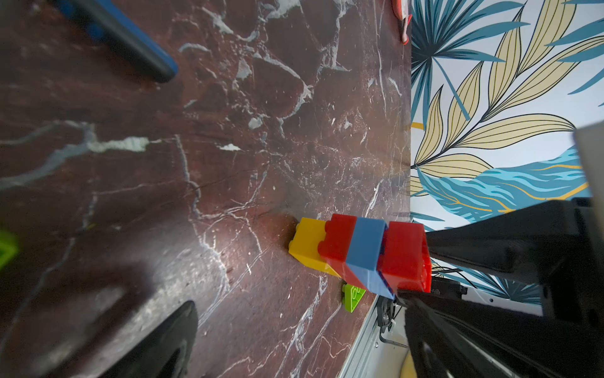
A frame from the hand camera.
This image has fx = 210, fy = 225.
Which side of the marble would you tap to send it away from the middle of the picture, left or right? Right.
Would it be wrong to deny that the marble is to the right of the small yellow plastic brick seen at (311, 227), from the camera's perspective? No.
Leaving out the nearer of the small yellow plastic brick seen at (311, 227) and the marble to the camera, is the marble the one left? No.
